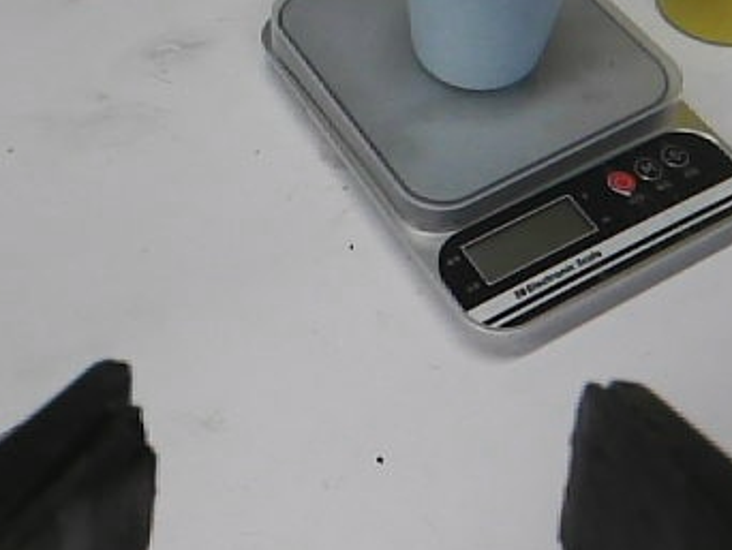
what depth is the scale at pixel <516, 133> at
434 mm
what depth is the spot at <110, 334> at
425 mm
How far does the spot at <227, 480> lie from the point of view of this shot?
391 mm
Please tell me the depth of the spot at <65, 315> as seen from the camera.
430 mm
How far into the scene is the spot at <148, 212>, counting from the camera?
458 mm
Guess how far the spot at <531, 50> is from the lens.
431 mm
